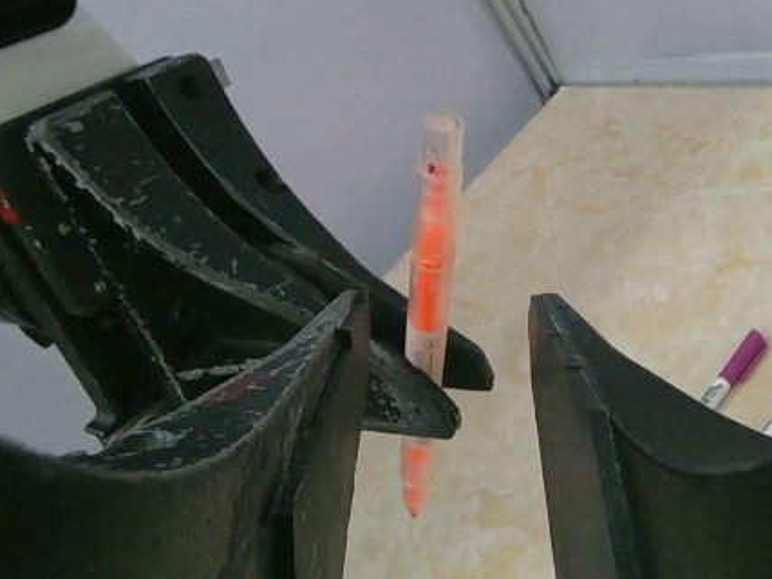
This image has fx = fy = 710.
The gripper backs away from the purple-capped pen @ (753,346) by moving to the left.
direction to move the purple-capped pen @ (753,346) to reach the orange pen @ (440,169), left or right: left
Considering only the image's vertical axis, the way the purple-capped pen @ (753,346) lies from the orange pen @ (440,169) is down.
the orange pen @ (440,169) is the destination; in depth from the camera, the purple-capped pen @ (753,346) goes closer
